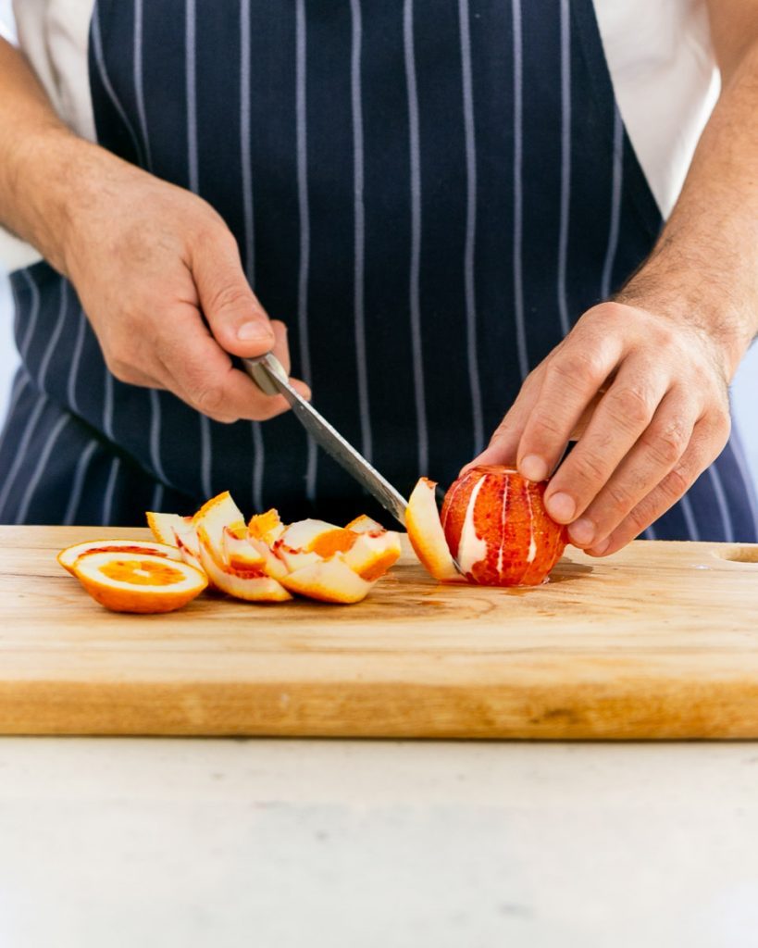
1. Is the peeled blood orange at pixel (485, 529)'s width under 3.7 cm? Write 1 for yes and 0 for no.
0
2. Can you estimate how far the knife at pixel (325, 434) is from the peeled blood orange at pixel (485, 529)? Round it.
about 11 cm
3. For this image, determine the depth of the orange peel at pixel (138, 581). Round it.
about 86 cm
